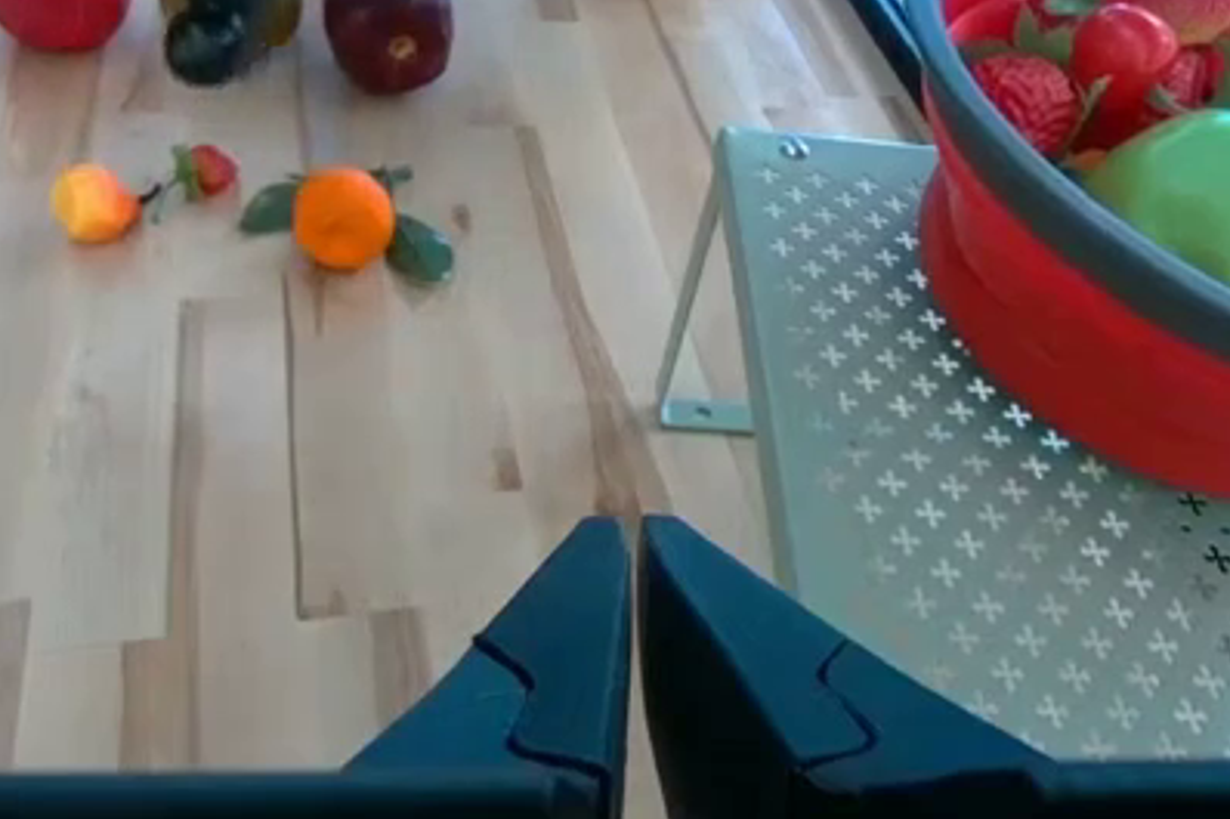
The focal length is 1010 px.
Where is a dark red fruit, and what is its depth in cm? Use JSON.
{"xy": [384, 13], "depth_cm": 48.7}
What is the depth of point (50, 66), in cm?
51.0
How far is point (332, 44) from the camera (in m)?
0.504
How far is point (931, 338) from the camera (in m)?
0.274
